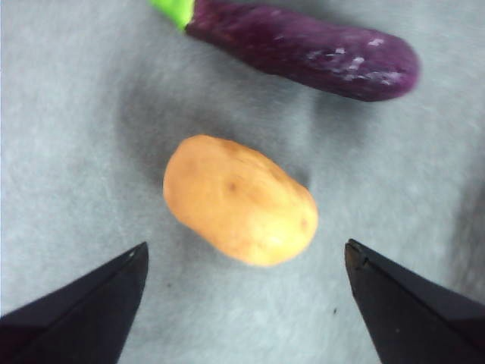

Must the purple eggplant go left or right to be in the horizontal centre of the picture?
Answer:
left
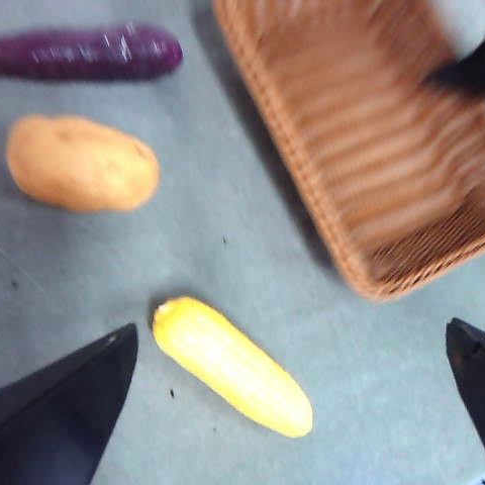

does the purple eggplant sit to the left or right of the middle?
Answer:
left
